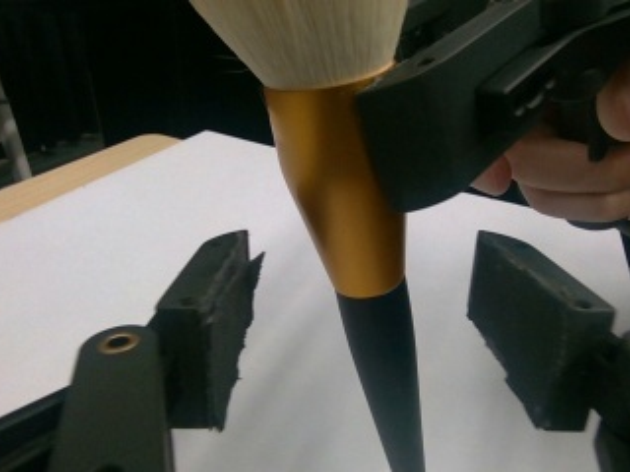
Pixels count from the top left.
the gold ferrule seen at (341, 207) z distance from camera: 6.7 cm
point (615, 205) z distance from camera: 14.0 cm
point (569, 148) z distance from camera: 13.5 cm
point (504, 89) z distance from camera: 6.0 cm
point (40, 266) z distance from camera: 32.0 cm
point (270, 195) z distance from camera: 43.6 cm
